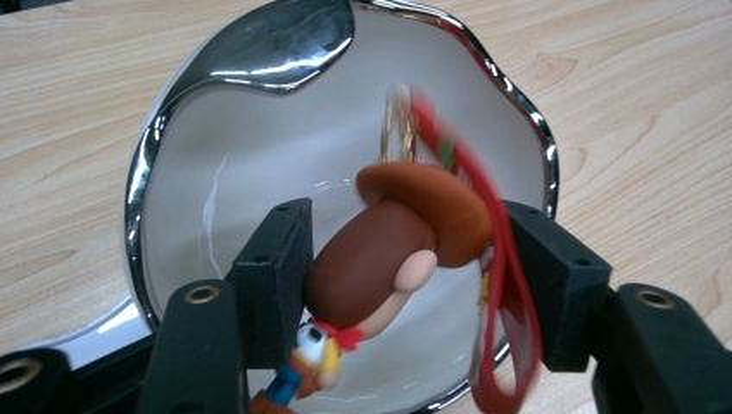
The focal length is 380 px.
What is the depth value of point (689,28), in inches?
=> 11.5
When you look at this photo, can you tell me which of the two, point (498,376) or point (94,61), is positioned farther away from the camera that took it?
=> point (94,61)
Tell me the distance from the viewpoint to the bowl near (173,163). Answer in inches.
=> 3.8
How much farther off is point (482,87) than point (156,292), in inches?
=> 2.0
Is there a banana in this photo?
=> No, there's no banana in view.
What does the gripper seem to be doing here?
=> It seems to be placing a small toy figure into a dish or lifting it out.
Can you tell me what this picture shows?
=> Black gripper fingers hold a brown-haired cartoon figurine with an orange-brown hat and a red strap over a white, silver-rimmed apple-shaped dish on a light wooden table.
